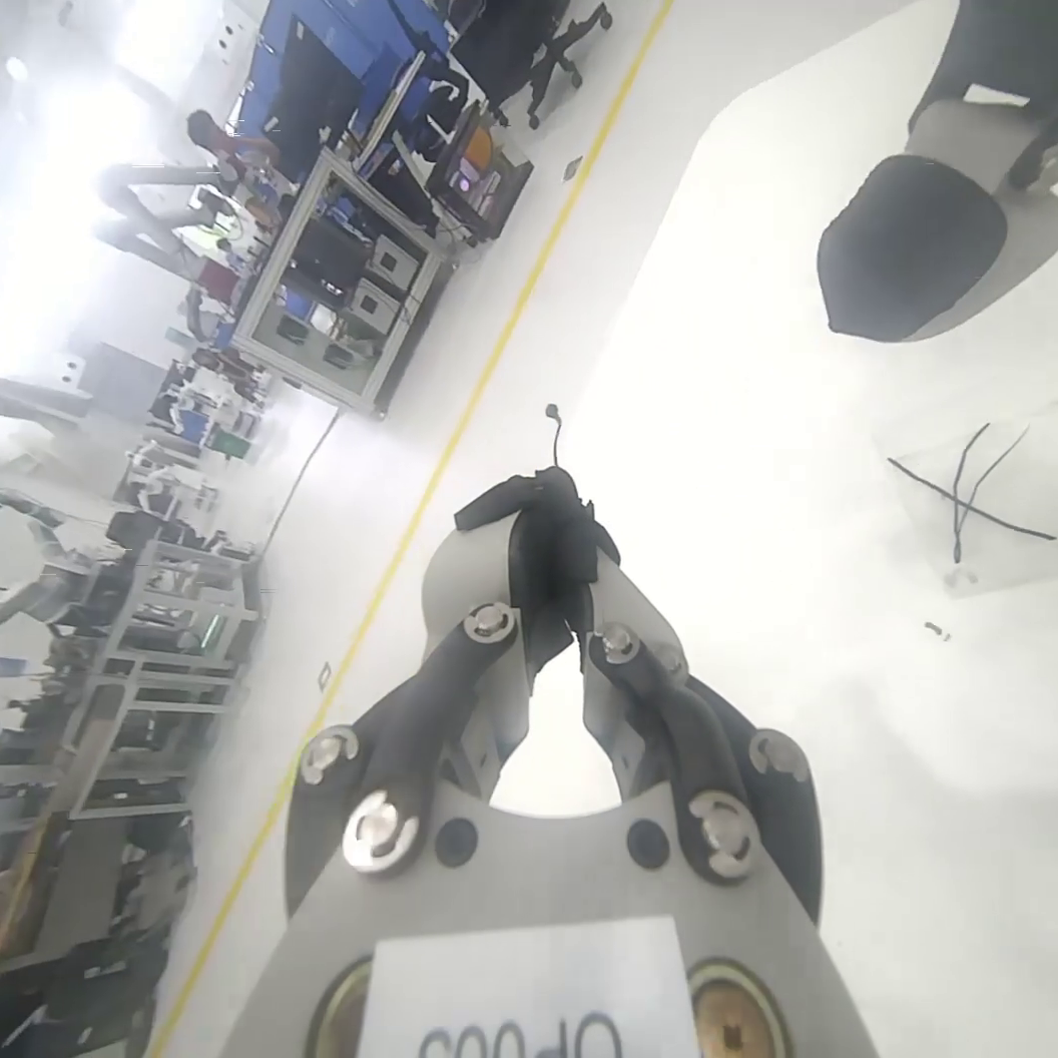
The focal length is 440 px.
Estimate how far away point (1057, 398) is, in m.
0.242
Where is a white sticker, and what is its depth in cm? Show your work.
Pixel: (596, 990)
Edge pixels: (370, 987), (686, 987)
Apparent span = 686 - 370 = 316 px
True span ≈ 3.3 cm
Distance from the camera = focal length × true span / apparent span = 440 × 3.3 / 316 = 4.6 cm
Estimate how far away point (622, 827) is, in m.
0.061
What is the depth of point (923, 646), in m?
0.246
